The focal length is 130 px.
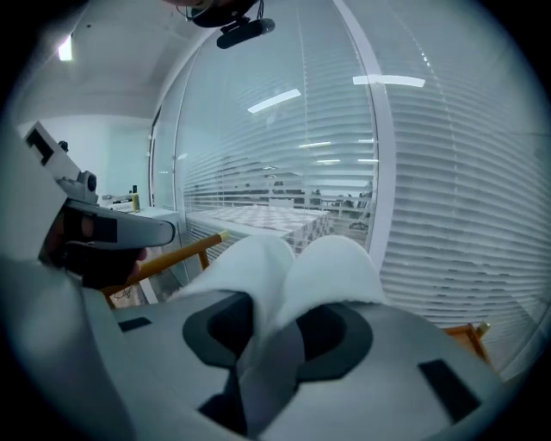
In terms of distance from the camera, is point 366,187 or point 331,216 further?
point 331,216

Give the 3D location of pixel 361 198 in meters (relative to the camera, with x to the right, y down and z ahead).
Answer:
(0.170, -0.045, 0.246)

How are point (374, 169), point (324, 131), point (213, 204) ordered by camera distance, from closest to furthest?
point (374, 169) → point (324, 131) → point (213, 204)

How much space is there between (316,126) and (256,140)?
0.601 feet

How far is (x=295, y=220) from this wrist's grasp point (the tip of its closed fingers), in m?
0.241

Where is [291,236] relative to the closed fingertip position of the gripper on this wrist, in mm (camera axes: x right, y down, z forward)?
(38, -8, 243)

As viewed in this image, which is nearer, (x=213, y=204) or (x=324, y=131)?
(x=324, y=131)

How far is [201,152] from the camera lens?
517mm

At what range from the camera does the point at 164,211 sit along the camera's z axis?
2.287 feet

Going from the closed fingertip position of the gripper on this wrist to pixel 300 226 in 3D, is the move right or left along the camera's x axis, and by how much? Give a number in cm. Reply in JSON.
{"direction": "right", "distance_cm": 6.1}

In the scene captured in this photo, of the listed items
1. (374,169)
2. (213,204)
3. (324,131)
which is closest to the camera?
(374,169)

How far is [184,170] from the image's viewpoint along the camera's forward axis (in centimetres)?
63.3

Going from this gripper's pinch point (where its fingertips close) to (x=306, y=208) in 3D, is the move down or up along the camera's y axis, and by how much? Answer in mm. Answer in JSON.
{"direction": "up", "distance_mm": 82}

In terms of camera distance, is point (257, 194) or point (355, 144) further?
point (257, 194)

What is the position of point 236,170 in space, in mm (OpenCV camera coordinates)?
(-150, -171, 418)

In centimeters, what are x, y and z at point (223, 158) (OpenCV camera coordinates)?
(-21.5, -23.5, 44.4)

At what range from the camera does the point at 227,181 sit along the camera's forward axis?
17.65 inches

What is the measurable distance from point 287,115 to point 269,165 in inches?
5.82

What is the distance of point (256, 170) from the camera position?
0.374 m

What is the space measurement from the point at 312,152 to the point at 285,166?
0.078 meters

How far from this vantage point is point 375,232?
226mm

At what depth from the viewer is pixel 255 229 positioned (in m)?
0.414

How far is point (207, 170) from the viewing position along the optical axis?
509 millimetres

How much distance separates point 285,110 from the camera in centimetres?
29.5

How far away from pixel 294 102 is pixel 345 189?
0.885ft

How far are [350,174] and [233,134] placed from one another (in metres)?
0.407

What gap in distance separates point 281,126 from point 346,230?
319 millimetres
